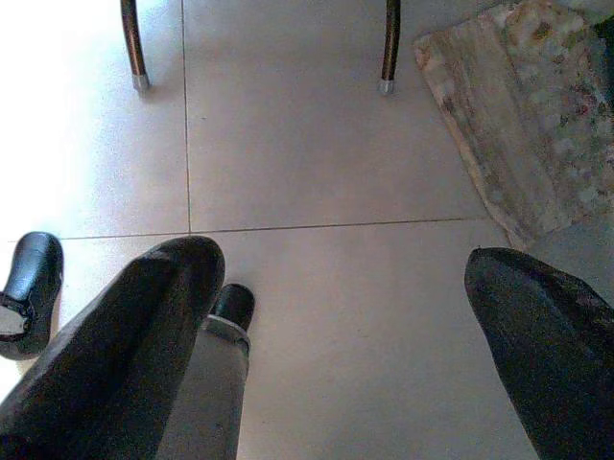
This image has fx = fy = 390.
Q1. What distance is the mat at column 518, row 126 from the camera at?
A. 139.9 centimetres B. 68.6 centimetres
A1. B.

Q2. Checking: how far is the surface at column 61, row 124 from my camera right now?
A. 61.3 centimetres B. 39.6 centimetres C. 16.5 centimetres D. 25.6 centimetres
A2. A.

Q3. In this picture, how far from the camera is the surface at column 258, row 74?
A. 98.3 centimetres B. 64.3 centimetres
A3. B.

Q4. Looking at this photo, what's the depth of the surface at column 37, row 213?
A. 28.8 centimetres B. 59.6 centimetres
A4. B.

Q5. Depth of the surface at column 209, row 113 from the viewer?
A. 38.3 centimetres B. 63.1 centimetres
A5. B.

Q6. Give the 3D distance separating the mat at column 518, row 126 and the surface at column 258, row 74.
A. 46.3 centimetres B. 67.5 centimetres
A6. A.

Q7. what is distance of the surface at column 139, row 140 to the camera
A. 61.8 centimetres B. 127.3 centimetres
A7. A.

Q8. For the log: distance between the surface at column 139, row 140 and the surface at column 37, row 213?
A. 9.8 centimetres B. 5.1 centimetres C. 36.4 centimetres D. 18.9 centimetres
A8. D.

